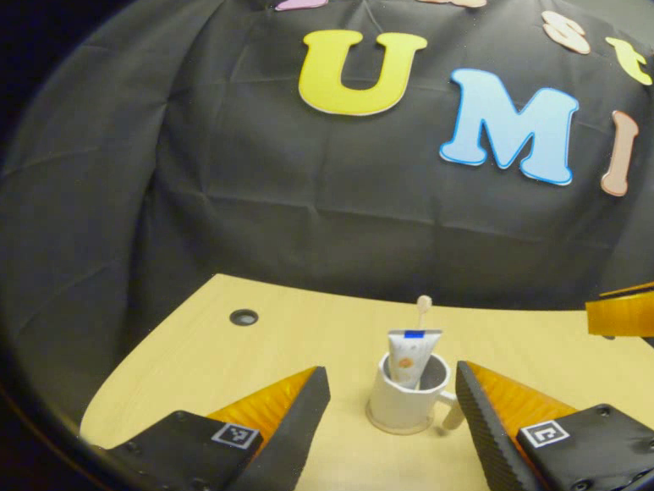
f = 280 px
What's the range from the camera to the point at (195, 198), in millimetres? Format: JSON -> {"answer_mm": 823}
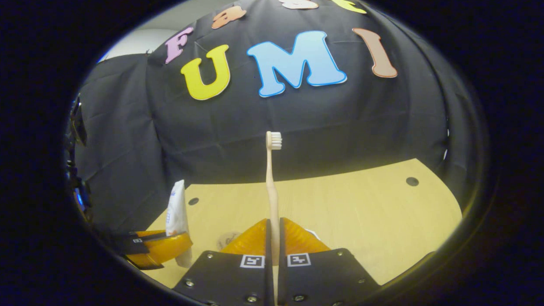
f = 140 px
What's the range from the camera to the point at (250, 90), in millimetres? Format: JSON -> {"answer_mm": 554}
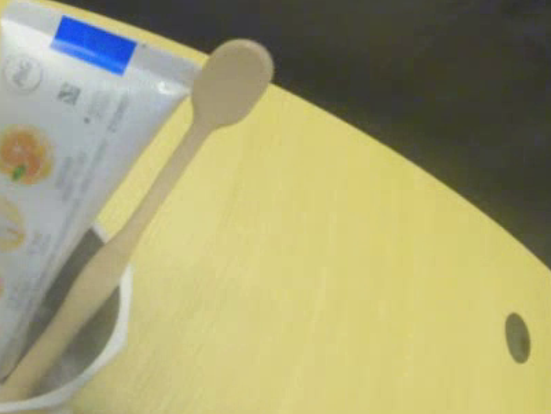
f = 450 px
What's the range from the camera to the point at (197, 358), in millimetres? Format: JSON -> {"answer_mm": 217}
